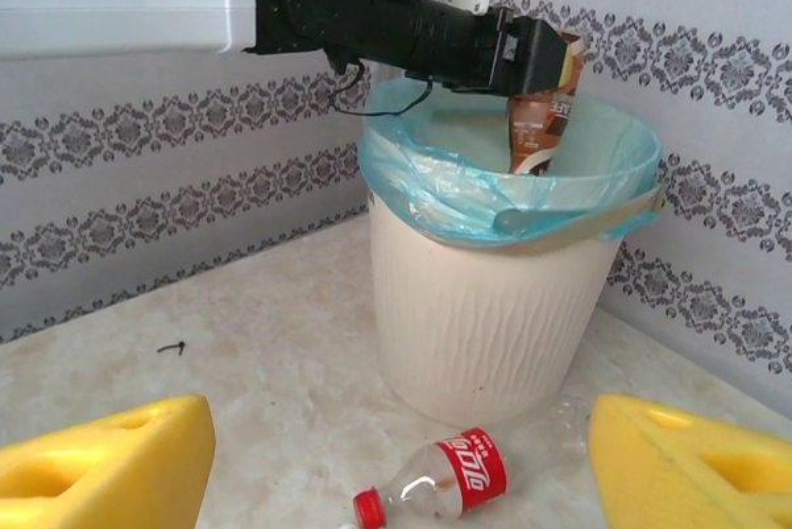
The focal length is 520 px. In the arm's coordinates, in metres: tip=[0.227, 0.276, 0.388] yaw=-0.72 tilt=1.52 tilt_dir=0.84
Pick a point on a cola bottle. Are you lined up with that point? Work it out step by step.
Cola bottle: pixel (444, 476)
Where the gripper would land, going straight down: below the picture
Offset right in the picture: about 0.054 m
Offset up in the picture: about 0.213 m
Picture right, in the arm's axes = (cos(yaw), sin(yaw)) = (cos(-0.72), sin(-0.72)) = (0.752, -0.659)
Picture up, in the arm's axes = (-sin(yaw), cos(yaw)) = (0.659, 0.752)
Move = offset right * picture right + offset up * picture up = 0.054 * (0.752, -0.659) + 0.213 * (0.659, 0.752) = (0.181, 0.125) m
Target = tip + move = (0.227, 0.276) + (0.181, 0.125) = (0.408, 0.401) m
Distance to move = sqrt(0.181^2 + 0.125^2) = 0.220 m
Lined up (within 0.02 m)? 0.220 >= 0.02, so no
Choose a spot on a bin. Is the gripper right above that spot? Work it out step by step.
Bin: pixel (480, 325)
Where the gripper would land, going straight down: below the picture
Offset right in the picture: about 0.081 m
Offset up in the picture: about 0.288 m
Picture right, in the arm's axes = (cos(yaw), sin(yaw)) = (cos(-0.72), sin(-0.72)) = (0.752, -0.659)
Picture up, in the arm's axes = (-sin(yaw), cos(yaw)) = (0.659, 0.752)
Move = offset right * picture right + offset up * picture up = 0.081 * (0.752, -0.659) + 0.288 * (0.659, 0.752) = (0.251, 0.163) m
Target = tip + move = (0.227, 0.276) + (0.251, 0.163) = (0.478, 0.439) m
Distance to move = sqrt(0.251^2 + 0.163^2) = 0.299 m
Lined up (within 0.02 m)? 0.299 >= 0.02, so no
